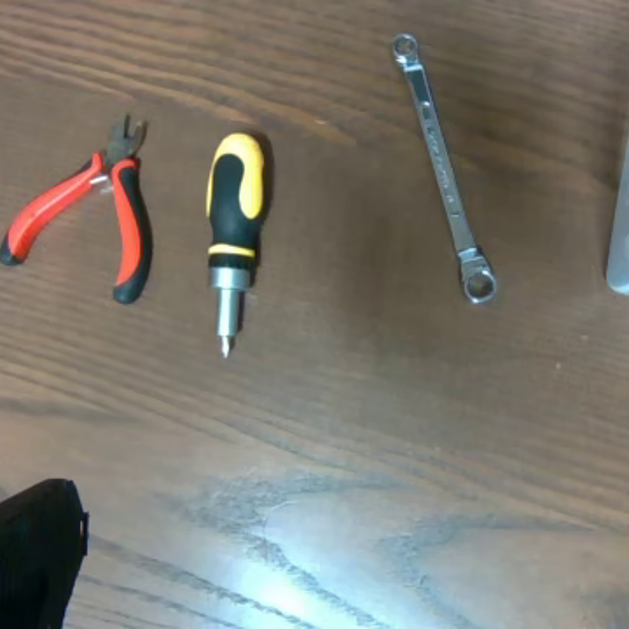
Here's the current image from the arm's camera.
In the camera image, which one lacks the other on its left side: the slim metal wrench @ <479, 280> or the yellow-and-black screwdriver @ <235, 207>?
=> the yellow-and-black screwdriver
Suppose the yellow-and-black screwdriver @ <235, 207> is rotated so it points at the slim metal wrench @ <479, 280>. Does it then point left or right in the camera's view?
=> right
